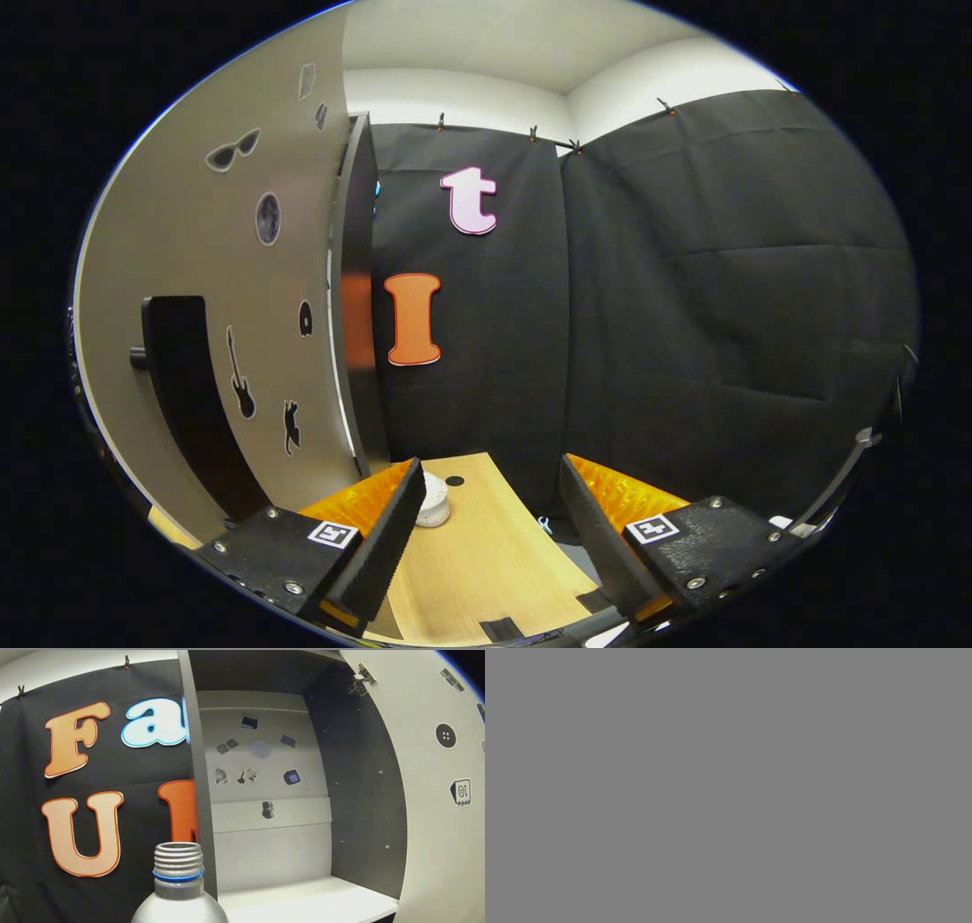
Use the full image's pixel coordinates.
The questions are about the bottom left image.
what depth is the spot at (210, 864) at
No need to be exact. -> Close to 23 centimetres.
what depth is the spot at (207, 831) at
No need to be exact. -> Close to 24 centimetres.
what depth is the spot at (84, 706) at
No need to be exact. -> Close to 71 centimetres.
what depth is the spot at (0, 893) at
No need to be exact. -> Close to 37 centimetres.
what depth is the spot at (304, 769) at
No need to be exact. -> Close to 62 centimetres.
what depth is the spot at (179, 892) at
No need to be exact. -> Close to 10 centimetres.
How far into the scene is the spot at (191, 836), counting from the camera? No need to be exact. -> Its depth is about 67 centimetres.
